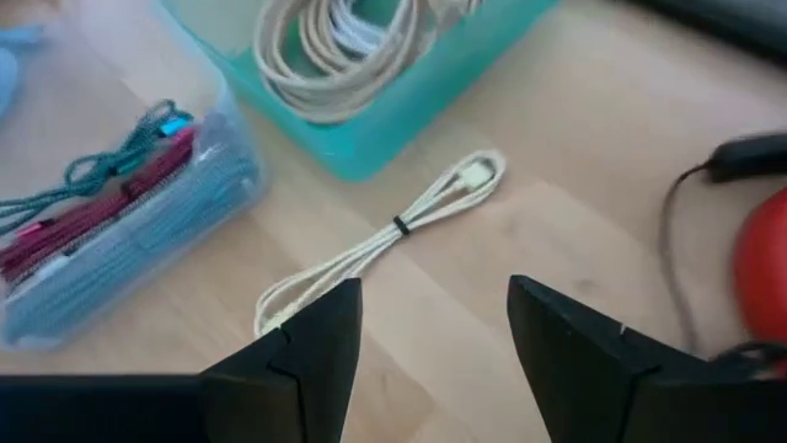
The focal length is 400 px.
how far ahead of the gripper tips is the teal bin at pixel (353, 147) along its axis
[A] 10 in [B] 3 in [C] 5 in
[C]
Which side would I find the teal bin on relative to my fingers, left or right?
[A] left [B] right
[A]
